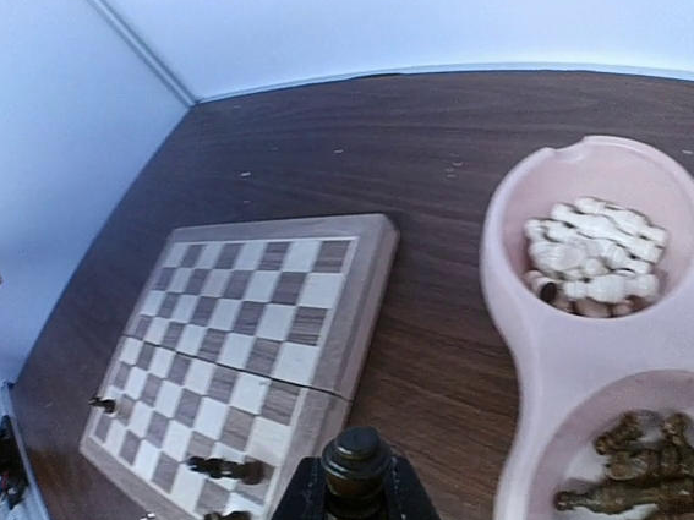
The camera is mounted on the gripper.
How far is the surface at (127, 360) from the surface at (405, 15)?
roughly 0.493 m
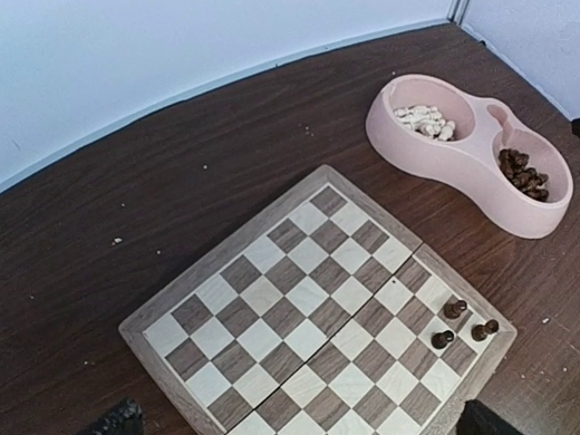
How far is the surface at (394, 345) from the surface at (371, 208)?
roughly 0.149 m
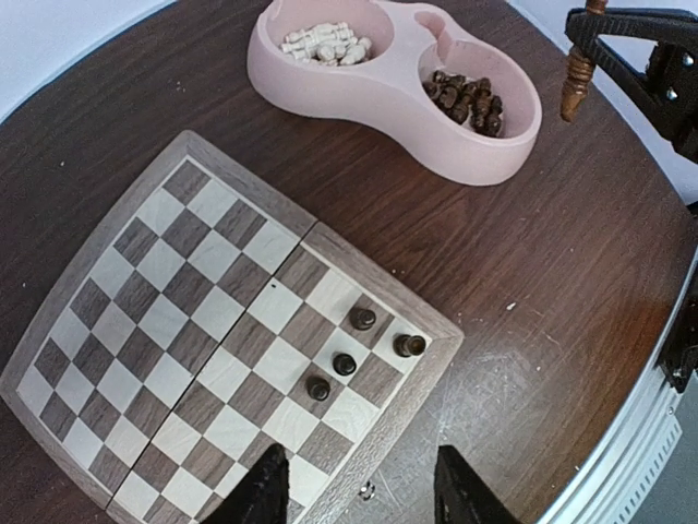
How far is the surface at (133, 92) from the surface at (610, 123)?
roughly 0.587 m
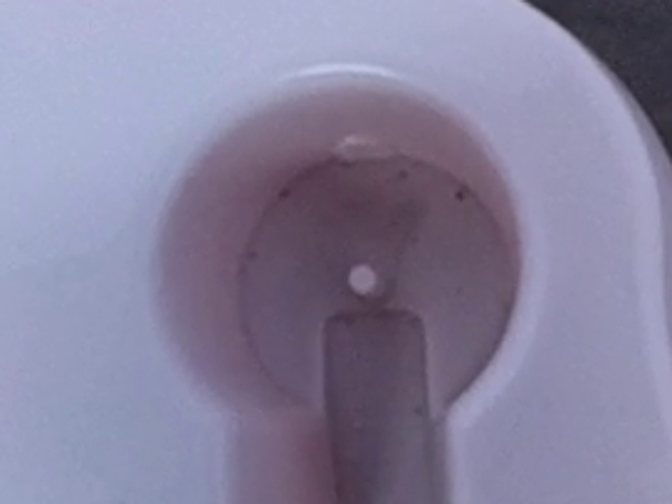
How far is the surface at (389, 181) from the surface at (50, 480)?
roughly 0.050 m
